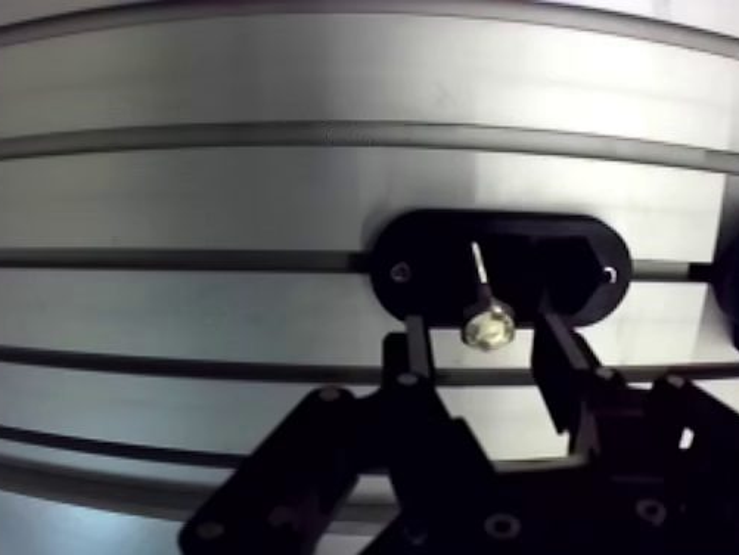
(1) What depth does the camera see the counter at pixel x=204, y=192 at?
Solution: 21.2 cm.
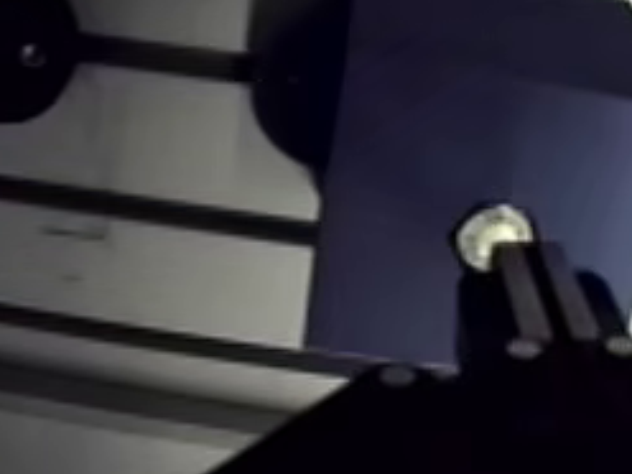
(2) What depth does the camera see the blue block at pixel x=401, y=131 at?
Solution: 19.6 cm.
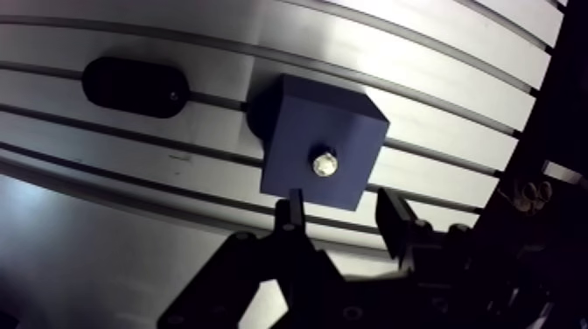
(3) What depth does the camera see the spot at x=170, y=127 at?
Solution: 29.3 cm.
